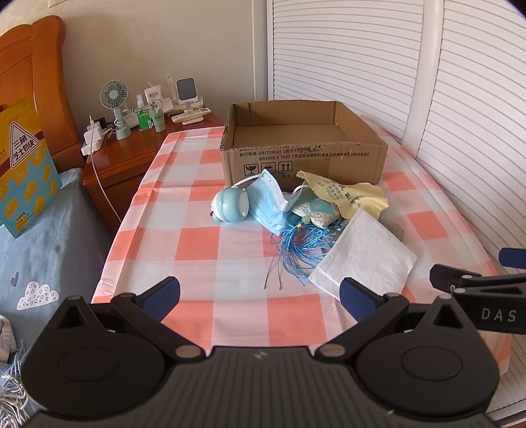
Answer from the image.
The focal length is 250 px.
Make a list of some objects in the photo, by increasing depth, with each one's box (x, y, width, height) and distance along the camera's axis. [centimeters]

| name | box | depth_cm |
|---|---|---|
| white paper napkin | [309, 209, 108, 91] | 26.0 |
| blue tassel | [272, 216, 73, 74] | 28.7 |
| yellow snack wrapper | [297, 171, 92, 49] | 29.7 |
| blue and white ball | [211, 187, 38, 36] | 30.0 |
| blue face mask | [246, 169, 62, 67] | 31.3 |
| cardboard box | [221, 100, 166, 90] | 47.6 |
| wooden nightstand | [83, 113, 140, 122] | 58.8 |
| green desk fan | [100, 80, 31, 60] | 62.6 |
| white power strip | [81, 136, 23, 19] | 64.1 |
| green bottle | [150, 100, 16, 32] | 67.5 |
| green bottle | [136, 94, 16, 37] | 71.3 |
| white power strip | [171, 108, 40, 17] | 73.5 |

